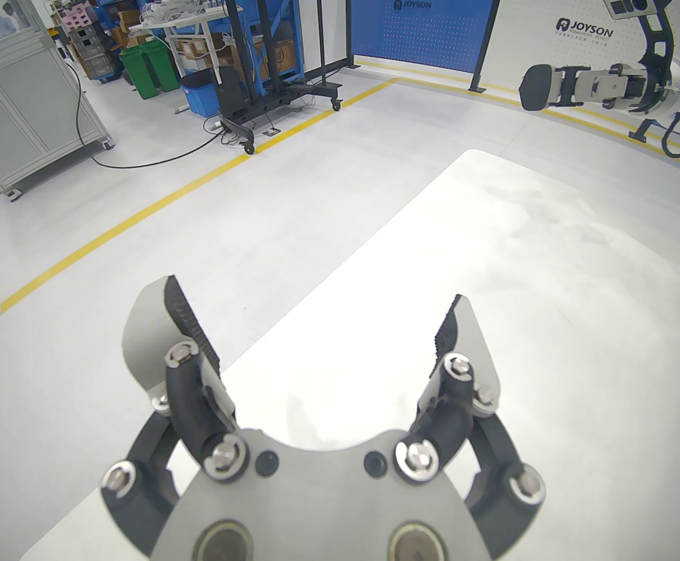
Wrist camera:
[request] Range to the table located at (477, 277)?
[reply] ~0.375 m
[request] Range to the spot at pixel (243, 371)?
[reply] ~0.305 m
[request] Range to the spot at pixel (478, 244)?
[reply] ~0.413 m
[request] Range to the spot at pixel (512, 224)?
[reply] ~0.438 m
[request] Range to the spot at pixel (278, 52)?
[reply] ~2.281 m
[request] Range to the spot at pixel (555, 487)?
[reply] ~0.226 m
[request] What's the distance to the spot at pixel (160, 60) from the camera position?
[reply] ~2.836 m
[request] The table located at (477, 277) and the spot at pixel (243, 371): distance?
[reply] ~0.354 m
